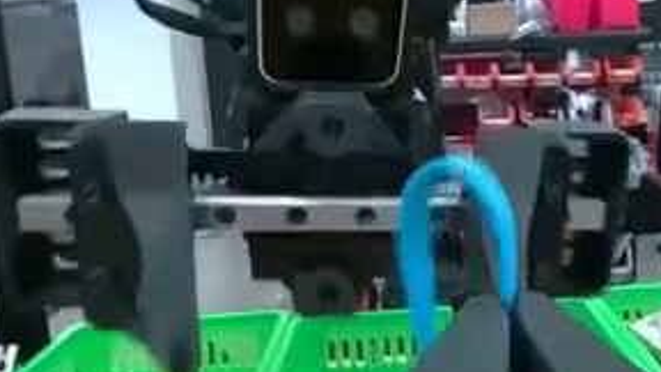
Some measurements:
Checking: how far is the surface at 157,72 from my camera right now? No need to be exact.
Somewhere near 190 inches.
Compare the surface at 634,40 with the surface at 338,200: which one is closer to the camera?
The surface at 338,200 is closer to the camera.
Check: the surface at 255,336 nearer than 8 inches to camera? Write 1 for yes and 0 for no.
0
What depth would a depth sensor at the camera report for the surface at 212,322? No need to be exact.
About 16 inches from the camera.
The surface at 363,35 is how far from the camera? No need to be exact.
Maybe 9 inches.
